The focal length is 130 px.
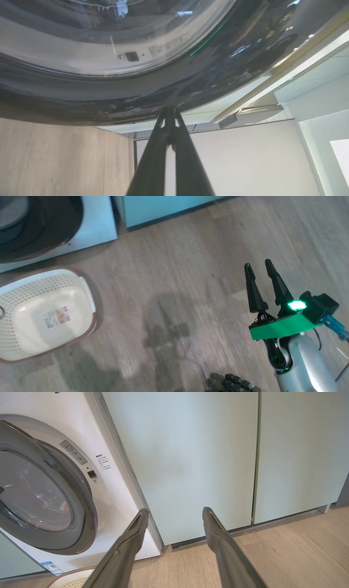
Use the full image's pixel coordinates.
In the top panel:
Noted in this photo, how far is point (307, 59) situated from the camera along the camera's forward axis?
0.303 metres

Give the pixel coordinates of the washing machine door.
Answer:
(191,90)

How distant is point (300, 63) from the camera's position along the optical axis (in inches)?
12.55

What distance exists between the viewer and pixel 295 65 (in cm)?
33.3
